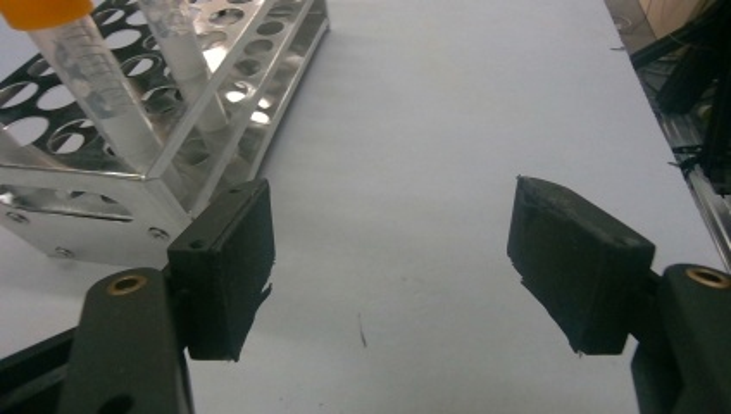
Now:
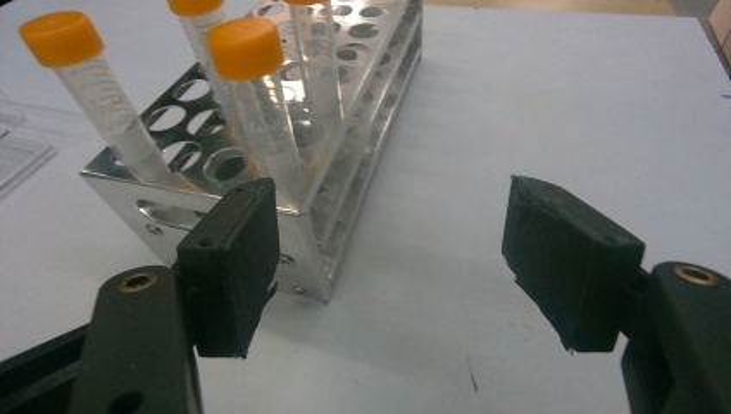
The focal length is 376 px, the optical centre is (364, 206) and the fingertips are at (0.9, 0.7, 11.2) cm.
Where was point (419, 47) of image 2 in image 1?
[326, 18]
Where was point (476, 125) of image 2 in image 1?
[380, 90]
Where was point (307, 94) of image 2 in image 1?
[167, 59]
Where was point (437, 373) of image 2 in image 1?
[327, 333]
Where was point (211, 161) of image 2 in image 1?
[57, 134]
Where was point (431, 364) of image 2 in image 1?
[322, 325]
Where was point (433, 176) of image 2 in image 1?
[335, 144]
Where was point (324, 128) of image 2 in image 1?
[187, 93]
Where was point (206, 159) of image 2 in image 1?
[52, 133]
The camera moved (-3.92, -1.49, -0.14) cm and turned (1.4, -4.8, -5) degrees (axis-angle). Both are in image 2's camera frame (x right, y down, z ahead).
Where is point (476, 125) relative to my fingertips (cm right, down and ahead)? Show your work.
Same point in image 1: (380, 90)
Lens distortion: small
Corrected for the turn = (380, 90) rotated by (-1.4, 4.8, 5) degrees = (421, 102)
Disparity in x = 421 - 476 = -55 px
Pixels from centre = 421 - 364 = 57 px
Depth = (focal length · move right - pixels from centre · move ahead) / disparity = (376 · (-3.92) - 57 · (-0.14)) / (-55) = (-1473.92 - (-7.98)) / (-55) = -1465.94 / (-55) = 26.7 cm
Right of the camera = (x - centre x) · depth / focal length = (476 - 364) · 26.7 / 376 = 8.0 cm
Down from the camera = (y - centre y) · depth / focal length = (125 - 206) · 26.7 / 376 = -5.8 cm
Offset = (right, down, depth) - fingertips = (8.0, -5.8, 26.7) - (0.9, 0.7, 11.2) = (7.1, -6.5, 15.5) cm
Would closing now pinch that exact spot? no
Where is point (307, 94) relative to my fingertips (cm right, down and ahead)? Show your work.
Same point in image 1: (167, 59)
Lens distortion: small
Corrected for the turn = (167, 59) rotated by (-1.4, 4.8, 5) degrees = (219, 60)
Disparity in x = 219 - 307 = -88 px
Pixels from centre = 219 - 364 = -145 px
Depth = (focal length · move right - pixels from centre · move ahead) / disparity = (376 · (-3.92) - (-145) · (-0.14)) / (-88) = (-1473.92 - 20.3) / (-88) = -1494.22 / (-88) = 17.0 cm
Right of the camera = (x - centre x) · depth / focal length = (307 - 364) · 17.0 / 376 = -2.6 cm
Down from the camera = (y - centre y) · depth / focal length = (94 - 206) · 17.0 / 376 = -5.1 cm
Offset = (right, down, depth) - fingertips = (-2.6, -5.1, 17.0) - (0.9, 0.7, 11.2) = (-3.5, -5.8, 5.8) cm
Would closing now pinch that exact spot? no
